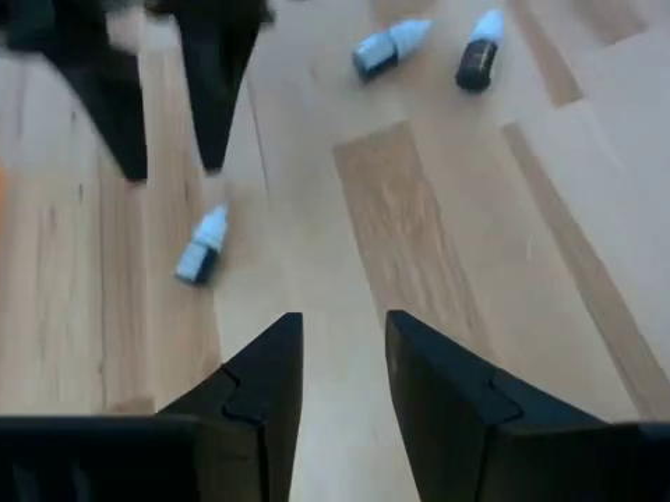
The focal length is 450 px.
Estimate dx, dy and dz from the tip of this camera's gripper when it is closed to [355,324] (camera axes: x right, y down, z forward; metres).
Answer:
(0.007, 0.017, 0.120)

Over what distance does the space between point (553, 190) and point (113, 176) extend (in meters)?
0.277

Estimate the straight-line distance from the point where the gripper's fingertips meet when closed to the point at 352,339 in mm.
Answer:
120

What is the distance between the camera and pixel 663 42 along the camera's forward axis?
0.242 metres

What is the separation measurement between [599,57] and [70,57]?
261 millimetres

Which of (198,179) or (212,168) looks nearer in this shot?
(212,168)

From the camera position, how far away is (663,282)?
0.664ft

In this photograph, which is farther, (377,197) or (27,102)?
(27,102)

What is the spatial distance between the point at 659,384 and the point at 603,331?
2.7 cm

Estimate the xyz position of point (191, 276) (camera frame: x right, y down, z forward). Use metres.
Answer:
(-0.080, 0.014, 0.247)

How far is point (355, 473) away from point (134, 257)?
18.4 cm

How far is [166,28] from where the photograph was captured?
35.3 cm

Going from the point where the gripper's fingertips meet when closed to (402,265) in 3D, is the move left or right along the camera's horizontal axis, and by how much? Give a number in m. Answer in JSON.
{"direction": "right", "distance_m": 0.031}

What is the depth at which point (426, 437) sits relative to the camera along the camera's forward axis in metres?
0.080

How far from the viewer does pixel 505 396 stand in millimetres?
66

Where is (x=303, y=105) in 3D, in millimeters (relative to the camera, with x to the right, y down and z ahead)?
(-20, -93, 289)

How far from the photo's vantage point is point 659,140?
0.736 ft

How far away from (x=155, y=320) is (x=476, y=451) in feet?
0.768

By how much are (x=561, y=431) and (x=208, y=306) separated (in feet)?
0.752

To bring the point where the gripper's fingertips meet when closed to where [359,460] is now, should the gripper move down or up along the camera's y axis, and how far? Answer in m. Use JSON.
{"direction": "down", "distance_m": 0.076}

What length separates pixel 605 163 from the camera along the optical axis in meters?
0.227

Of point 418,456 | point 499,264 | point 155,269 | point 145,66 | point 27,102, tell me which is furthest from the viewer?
point 27,102

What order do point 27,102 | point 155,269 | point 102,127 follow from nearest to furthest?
1. point 102,127
2. point 155,269
3. point 27,102

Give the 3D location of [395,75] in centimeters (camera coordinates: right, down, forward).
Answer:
(3.6, -10.6, 27.8)

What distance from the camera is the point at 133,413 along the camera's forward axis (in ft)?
0.794

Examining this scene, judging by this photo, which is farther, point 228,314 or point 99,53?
point 228,314

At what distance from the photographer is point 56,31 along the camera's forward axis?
17.9 centimetres
